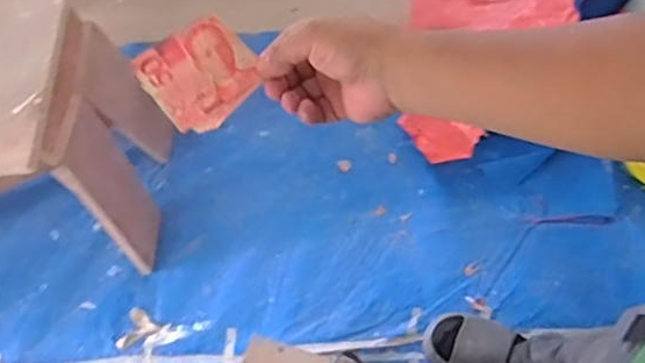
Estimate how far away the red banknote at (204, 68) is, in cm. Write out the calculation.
Edge pixels: (158, 106), (239, 37)
Actual size ≈ 8.1 cm
Size in the image = √((239 - 158)² + (106 - 37)²) = 106 px
Focal length ≈ 720 px
Depth = focal length × actual size / size in the image = 720 × 8.1 / 106 = 55.0 cm
